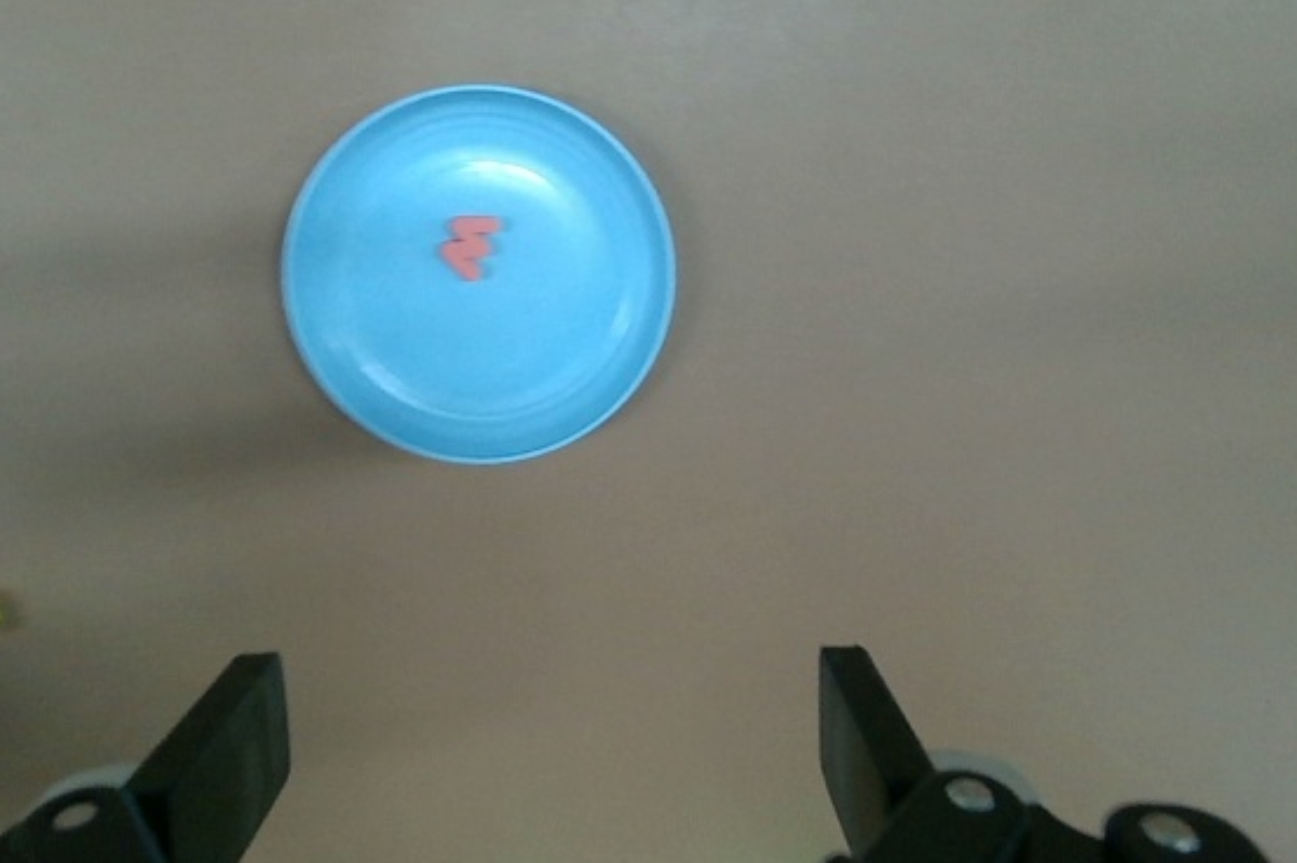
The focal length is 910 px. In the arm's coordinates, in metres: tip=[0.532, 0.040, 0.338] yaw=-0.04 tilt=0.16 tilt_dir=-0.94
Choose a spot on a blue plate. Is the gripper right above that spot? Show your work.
Blue plate: at (481, 275)
Spot straight below the gripper: (526, 297)
Offset right in the image ≈ -0.024 m
Offset up in the image ≈ 0.012 m
Image right, in the arm's axes = (cos(yaw), sin(yaw)) = (cos(-0.04), sin(-0.04)) = (0.999, -0.040)
Image up, in the arm's axes = (-sin(yaw), cos(yaw)) = (0.040, 0.999)
Move = offset right × image right + offset up × image up = -0.024 × (0.999, -0.040) + 0.012 × (0.040, 0.999) = (-0.023, 0.013) m
New position = tip + move = (0.532, 0.040) + (-0.023, 0.013) = (0.509, 0.053) m
Length of the move = √((-0.023)² + 0.013²) = 0.026 m
Lined up (within 0.02 m)? 0.026 ≥ 0.02, so no
